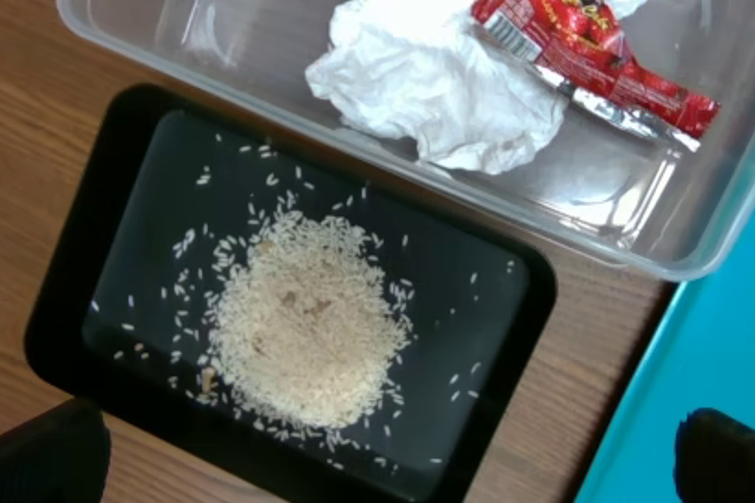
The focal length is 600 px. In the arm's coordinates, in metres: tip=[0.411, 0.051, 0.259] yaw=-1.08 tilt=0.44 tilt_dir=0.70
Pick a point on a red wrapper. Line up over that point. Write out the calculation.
Red wrapper: at (542, 10)
Spot straight below the gripper: (436, 269)
Offset right in the picture: about 0.055 m
Offset up in the picture: about 0.142 m
Picture right, in the arm's axes = (cos(yaw), sin(yaw)) = (cos(-1.08), sin(-1.08)) = (0.471, -0.882)
Picture up, in the arm's axes = (-sin(yaw), cos(yaw)) = (0.882, 0.471)
Move = offset right * picture right + offset up * picture up = 0.055 * (0.471, -0.882) + 0.142 * (0.882, 0.471) = (0.151, 0.018) m
New position = tip + move = (0.411, 0.051) + (0.151, 0.018) = (0.562, 0.069) m
Length of the move = sqrt(0.151^2 + 0.018^2) = 0.152 m
Lined up before the move (within 0.02 m)? 0.152 >= 0.02, so no
